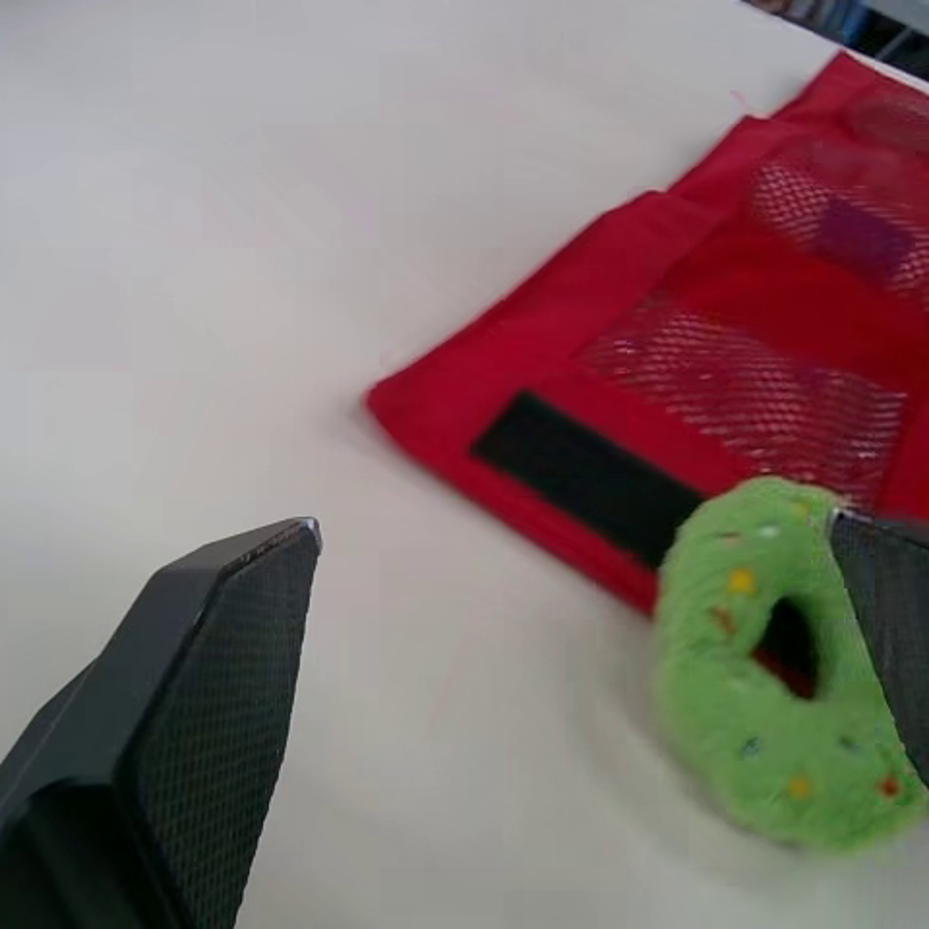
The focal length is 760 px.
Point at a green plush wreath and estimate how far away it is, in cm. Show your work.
Position in the image: (809, 769)
Opposite edges: (715, 500), (820, 846)
Apparent size = √((820 - 715)² + (846 - 500)²) = 362 px
True size ≈ 7.2 cm
Distance from the camera = focal length · true size / apparent size = 760 · 7.2 / 362 = 15.1 cm
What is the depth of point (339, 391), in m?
0.20
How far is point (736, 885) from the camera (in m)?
0.14
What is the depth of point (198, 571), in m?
0.07
